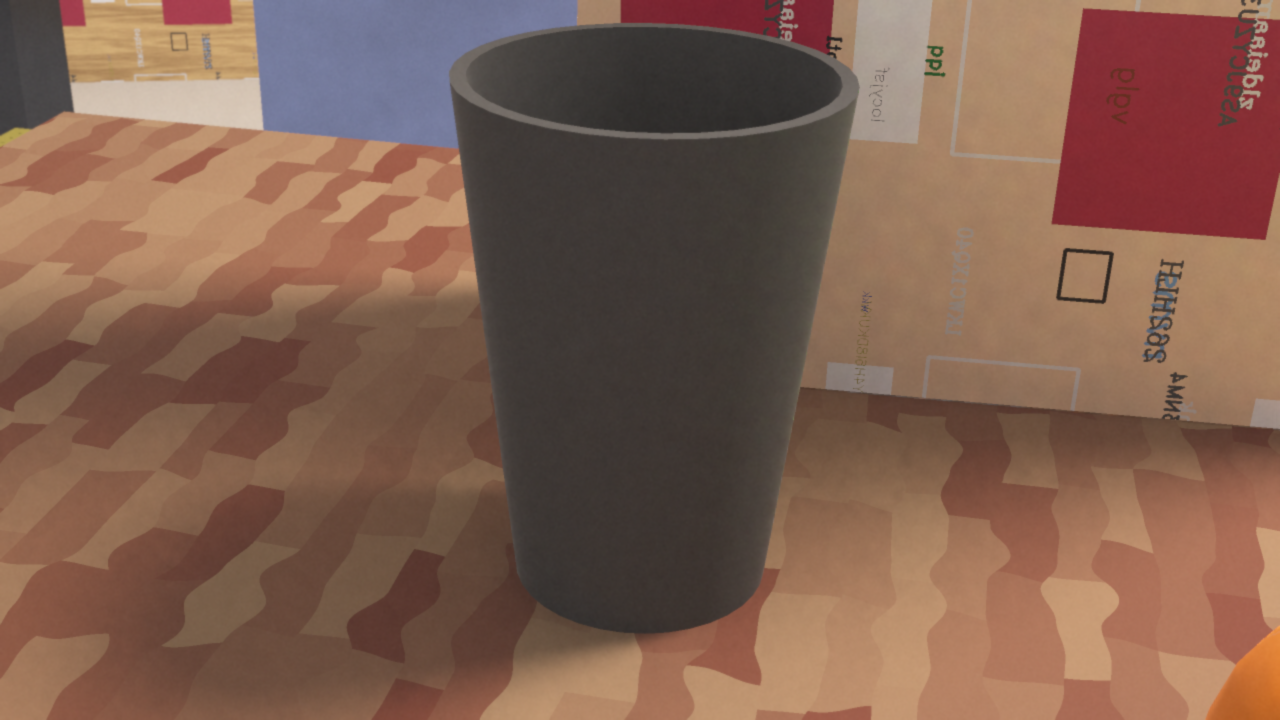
Between the cup located at (647, 299) and the spot at pixel (841, 255), the more distant from the lens is the spot at pixel (841, 255).
The spot at pixel (631, 202) has a depth from the camera of 262 mm.
Straight-line distance, the cup located at (647, 299) to the spot at pixel (259, 125): 2803 mm.
The camera sees the spot at pixel (259, 125) at a depth of 2952 mm.
The z-distance from the camera to the spot at pixel (914, 707) is 293 mm.
Out of the spot at pixel (740, 563) and the spot at pixel (902, 233), closest to the camera is the spot at pixel (740, 563).
The spot at pixel (902, 233) and the spot at pixel (914, 707) are 131 mm apart.
The distance of the spot at pixel (740, 563) from the spot at pixel (543, 237) is about 81 mm.
